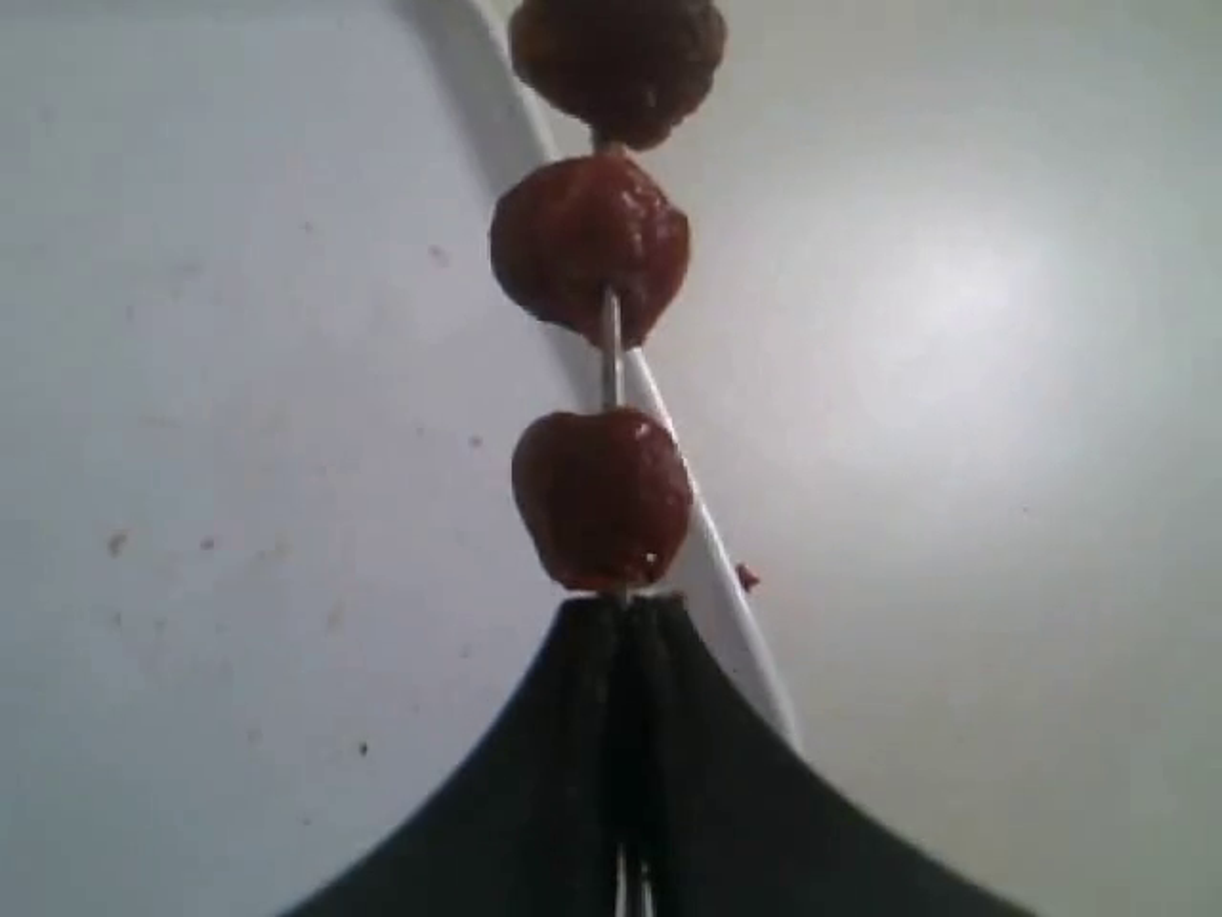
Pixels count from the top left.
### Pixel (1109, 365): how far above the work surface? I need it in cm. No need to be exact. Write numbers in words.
zero centimetres

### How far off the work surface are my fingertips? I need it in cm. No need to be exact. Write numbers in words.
ten centimetres

